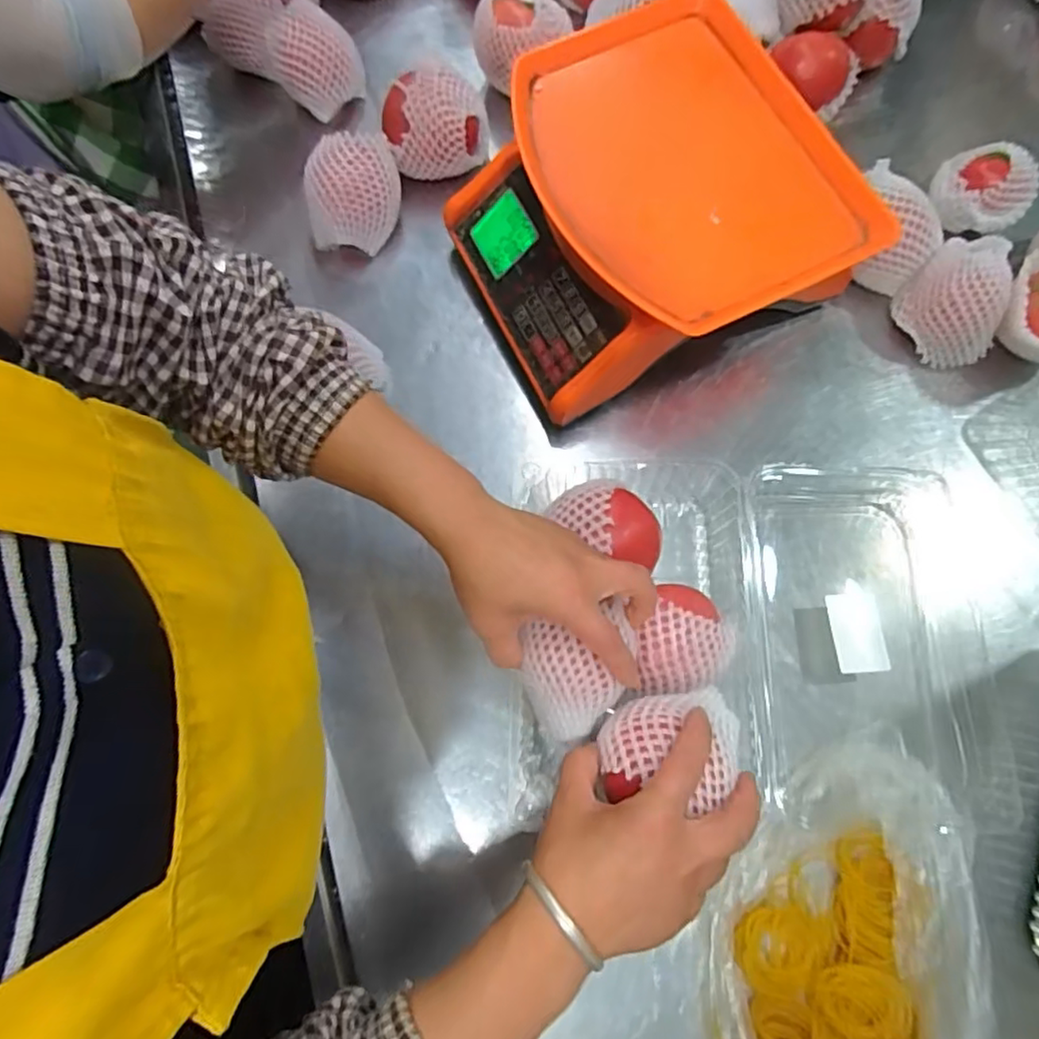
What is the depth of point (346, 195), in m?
0.55
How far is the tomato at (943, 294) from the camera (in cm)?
54.4
